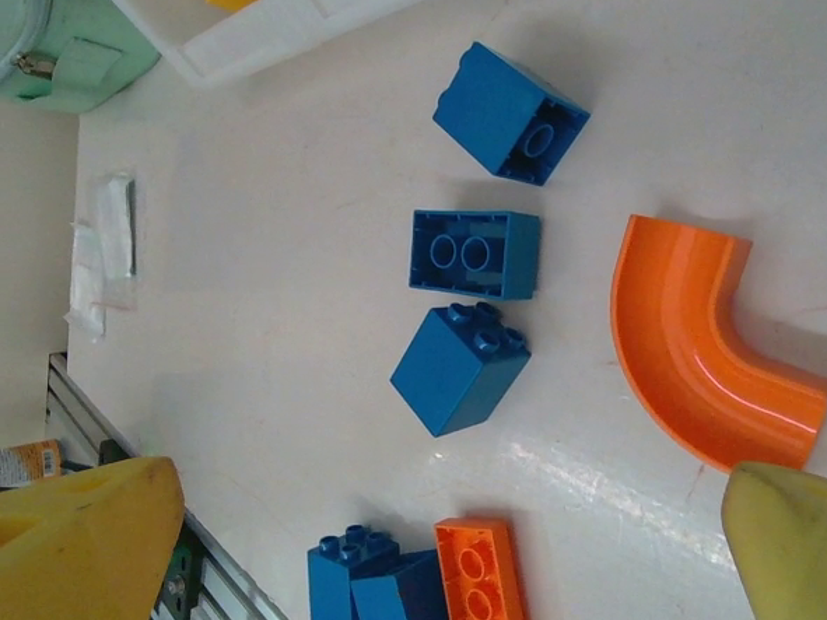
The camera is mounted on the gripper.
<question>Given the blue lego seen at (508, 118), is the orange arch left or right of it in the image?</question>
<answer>right</answer>
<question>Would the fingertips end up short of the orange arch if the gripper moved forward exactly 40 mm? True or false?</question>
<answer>true</answer>
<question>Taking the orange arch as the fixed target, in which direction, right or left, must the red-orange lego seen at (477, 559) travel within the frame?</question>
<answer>right</answer>
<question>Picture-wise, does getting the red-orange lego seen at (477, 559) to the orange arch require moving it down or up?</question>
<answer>up</answer>
